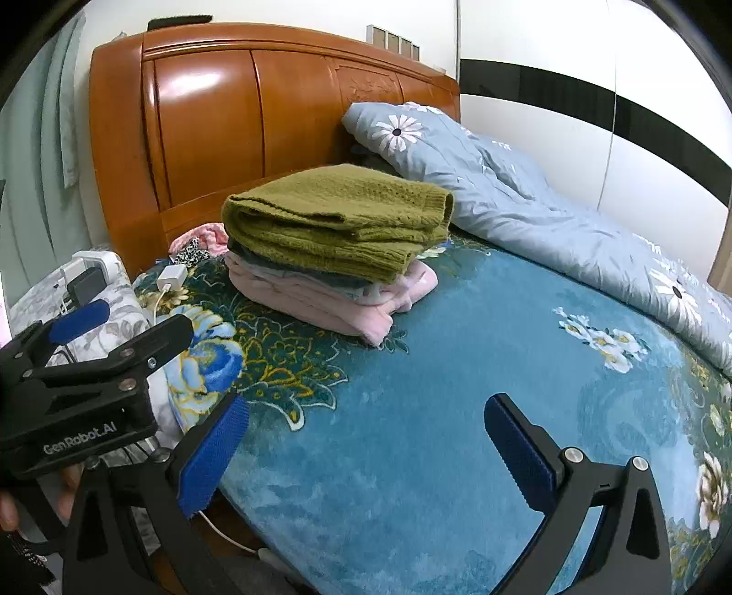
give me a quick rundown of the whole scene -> It's a bedroom seen past a black gripper with blue pads. A stack of folded fabric items sits near the headboard, with a daisy-print bedcover pushed to the far side. There's a cloth-covered surface and a curtain on the left, and white panels with a black band at the back.
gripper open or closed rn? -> The gripper is open.
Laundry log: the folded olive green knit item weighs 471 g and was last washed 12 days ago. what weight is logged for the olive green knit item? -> 471 g
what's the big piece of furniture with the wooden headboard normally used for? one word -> Sleeping
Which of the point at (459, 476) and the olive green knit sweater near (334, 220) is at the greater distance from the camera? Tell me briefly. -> Probably the olive green knit sweater near (334, 220).
